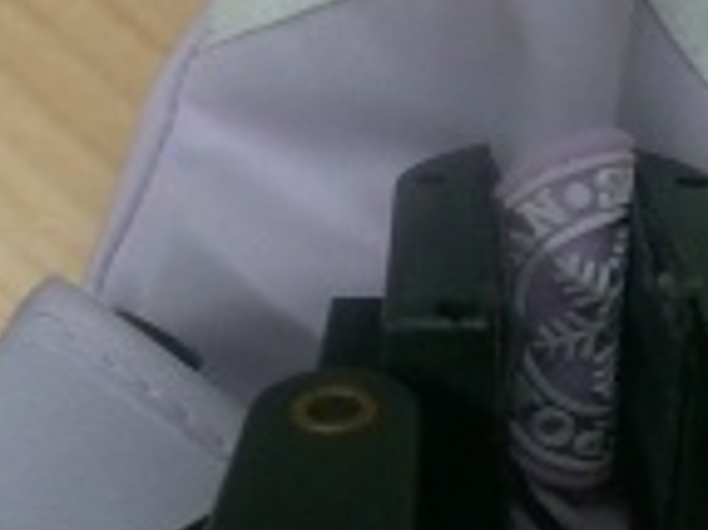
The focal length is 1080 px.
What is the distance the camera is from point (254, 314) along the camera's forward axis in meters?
0.13

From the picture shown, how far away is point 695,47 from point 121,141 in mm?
92

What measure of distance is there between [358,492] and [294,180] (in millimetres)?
64

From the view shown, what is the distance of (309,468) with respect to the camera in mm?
67

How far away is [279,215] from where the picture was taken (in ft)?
0.42

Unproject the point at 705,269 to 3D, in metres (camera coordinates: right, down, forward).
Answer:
(0.027, 0.000, 0.080)

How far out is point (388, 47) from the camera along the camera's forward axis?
10.8 centimetres

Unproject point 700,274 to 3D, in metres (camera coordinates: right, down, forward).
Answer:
(0.026, 0.001, 0.080)

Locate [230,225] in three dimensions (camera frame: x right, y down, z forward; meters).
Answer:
(-0.014, -0.005, 0.131)

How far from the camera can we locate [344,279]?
125mm

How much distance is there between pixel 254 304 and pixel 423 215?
0.139 ft

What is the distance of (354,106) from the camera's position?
0.378 feet

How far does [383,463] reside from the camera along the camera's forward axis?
0.07 meters

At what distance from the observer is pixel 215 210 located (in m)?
0.13

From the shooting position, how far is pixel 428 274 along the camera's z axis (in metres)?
0.08

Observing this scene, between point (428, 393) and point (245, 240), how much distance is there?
5.7 centimetres
